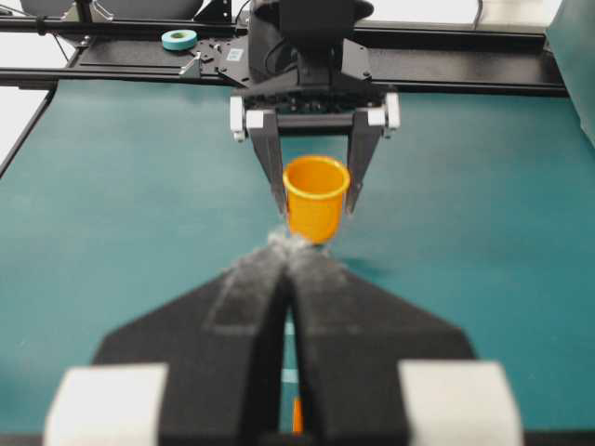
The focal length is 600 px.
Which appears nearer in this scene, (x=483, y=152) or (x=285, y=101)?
(x=285, y=101)

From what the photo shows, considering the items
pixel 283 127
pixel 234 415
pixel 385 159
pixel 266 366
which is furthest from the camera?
pixel 385 159

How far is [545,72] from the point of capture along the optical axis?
84.8 centimetres

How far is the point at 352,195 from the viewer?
49.2 cm

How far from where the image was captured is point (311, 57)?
1.539 feet

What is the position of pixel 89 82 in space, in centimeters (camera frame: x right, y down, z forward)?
(-27.6, -20.2, 81.5)

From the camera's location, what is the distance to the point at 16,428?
0.403 metres

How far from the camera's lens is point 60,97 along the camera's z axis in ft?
2.572

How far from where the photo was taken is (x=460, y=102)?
2.595 feet

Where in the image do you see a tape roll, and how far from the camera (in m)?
(178, 39), 0.902 m

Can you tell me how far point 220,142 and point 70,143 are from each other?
17.3cm

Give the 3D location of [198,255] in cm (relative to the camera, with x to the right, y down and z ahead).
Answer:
(-8.6, 2.1, 54.7)

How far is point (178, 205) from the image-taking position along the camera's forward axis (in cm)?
60.7

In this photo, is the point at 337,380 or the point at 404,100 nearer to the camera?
the point at 337,380

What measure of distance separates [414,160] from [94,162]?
355 millimetres

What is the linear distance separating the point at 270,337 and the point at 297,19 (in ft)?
1.267

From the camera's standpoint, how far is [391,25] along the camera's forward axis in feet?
3.123

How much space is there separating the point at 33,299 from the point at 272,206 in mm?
236

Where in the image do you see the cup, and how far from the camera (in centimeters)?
(316, 197), 47.1 centimeters
